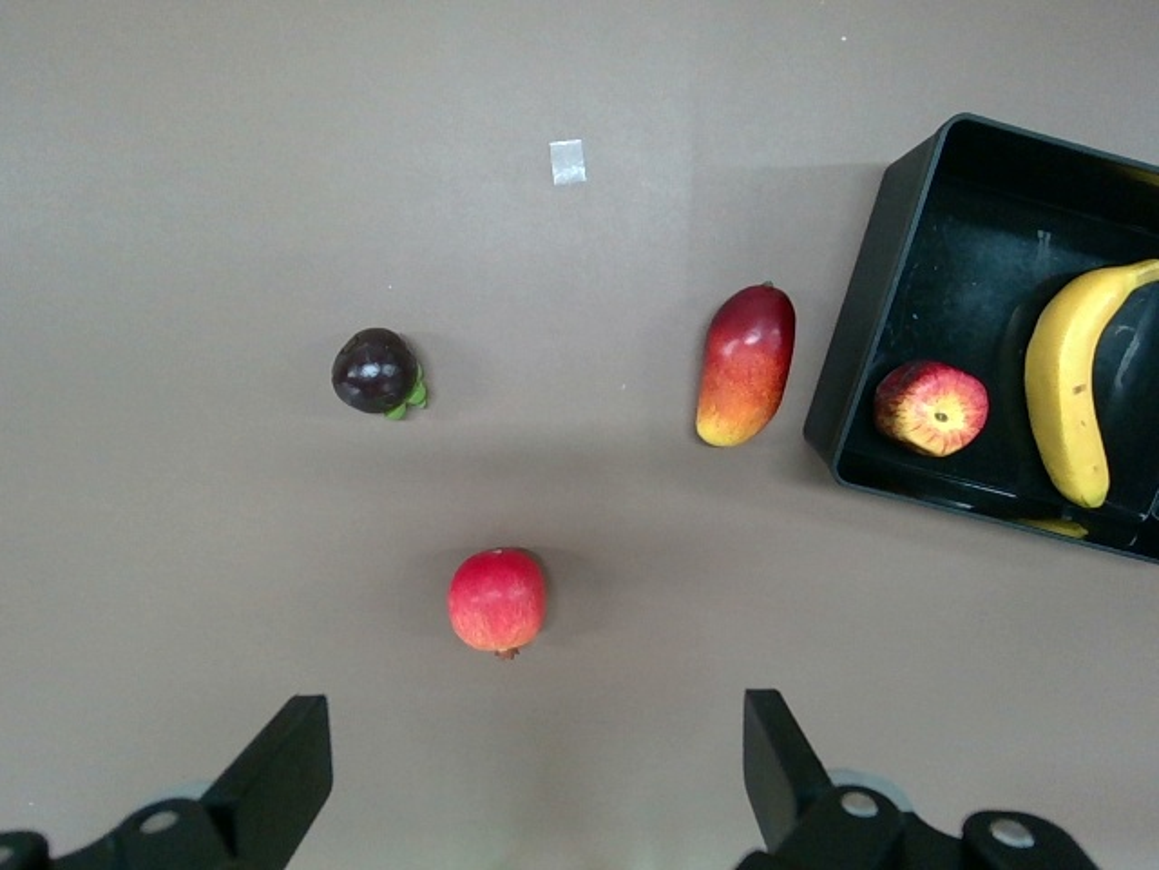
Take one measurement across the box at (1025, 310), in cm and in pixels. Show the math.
Physical span ≈ 26.5 cm
Endpoints: (975, 516), (1068, 141)
Apparent span = √((1068 - 975)² + (516 - 141)²) = 386 px
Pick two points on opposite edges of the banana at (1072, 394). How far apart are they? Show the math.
Physical span ≈ 16.4 cm
Endpoints: (1052, 482), (1103, 269)
Apparent span = √((1103 - 1052)² + (482 - 269)²) = 219 px
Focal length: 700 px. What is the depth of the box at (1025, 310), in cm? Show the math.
Depth = focal length · physical span / apparent span = 700 · 26.5 / 386 = 48.1 cm
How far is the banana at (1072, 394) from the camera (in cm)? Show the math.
Depth = focal length · physical span / apparent span = 700 · 16.4 / 219 = 52.4 cm
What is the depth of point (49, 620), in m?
0.592
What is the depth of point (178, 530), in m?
0.575
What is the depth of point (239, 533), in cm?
57.6
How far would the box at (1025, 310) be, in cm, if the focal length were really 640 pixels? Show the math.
Depth = focal length · physical span / apparent span = 640 · 26.5 / 386 = 43.9 cm
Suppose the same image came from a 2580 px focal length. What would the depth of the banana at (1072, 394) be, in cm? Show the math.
Depth = focal length · physical span / apparent span = 2580 · 16.4 / 219 = 193.2 cm
